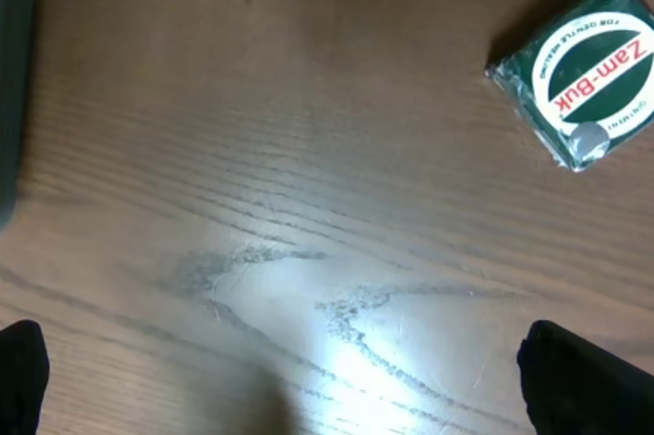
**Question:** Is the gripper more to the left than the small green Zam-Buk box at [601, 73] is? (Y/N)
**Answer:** Y

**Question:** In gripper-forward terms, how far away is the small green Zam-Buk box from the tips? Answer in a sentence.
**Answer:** In the pointing direction, the distance still to close between the jaws and the small green Zam-Buk box is 14.2 cm.

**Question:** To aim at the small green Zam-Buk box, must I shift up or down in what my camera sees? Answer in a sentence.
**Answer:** Aiming the end effector at the small green Zam-Buk box requires, in the camera image, a move up.

